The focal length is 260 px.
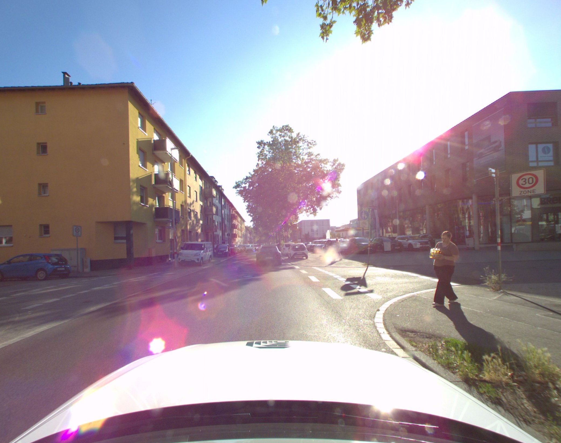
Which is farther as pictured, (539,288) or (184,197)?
(184,197)

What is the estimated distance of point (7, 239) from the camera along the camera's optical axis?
17163 millimetres

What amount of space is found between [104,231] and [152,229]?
142 inches

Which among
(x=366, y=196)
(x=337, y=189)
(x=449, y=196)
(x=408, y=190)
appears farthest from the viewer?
(x=366, y=196)

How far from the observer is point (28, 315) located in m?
6.00

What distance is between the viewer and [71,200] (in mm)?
17348

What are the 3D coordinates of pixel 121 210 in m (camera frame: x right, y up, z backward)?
(-10.91, 0.75, -17.47)

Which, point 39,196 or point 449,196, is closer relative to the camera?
point 39,196

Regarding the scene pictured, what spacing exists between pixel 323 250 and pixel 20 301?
92.8 feet

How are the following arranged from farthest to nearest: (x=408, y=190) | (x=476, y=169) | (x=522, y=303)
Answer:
1. (x=408, y=190)
2. (x=476, y=169)
3. (x=522, y=303)

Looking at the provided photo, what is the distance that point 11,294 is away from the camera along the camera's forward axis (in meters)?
8.93

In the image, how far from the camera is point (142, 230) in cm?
1962

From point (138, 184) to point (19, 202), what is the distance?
311 inches

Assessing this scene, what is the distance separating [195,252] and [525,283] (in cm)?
1798

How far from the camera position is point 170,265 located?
19.5 m

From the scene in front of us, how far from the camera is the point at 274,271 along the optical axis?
44.1 ft

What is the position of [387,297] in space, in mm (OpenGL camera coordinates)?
(2817, -1995, -7051)

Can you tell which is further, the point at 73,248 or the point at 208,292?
the point at 73,248

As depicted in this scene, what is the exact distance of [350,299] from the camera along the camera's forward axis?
687 cm

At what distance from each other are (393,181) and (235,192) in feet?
82.7

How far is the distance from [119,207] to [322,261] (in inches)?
588

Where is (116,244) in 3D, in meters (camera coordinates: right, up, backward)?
(-11.90, -1.63, -18.19)

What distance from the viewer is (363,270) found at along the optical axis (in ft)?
42.8
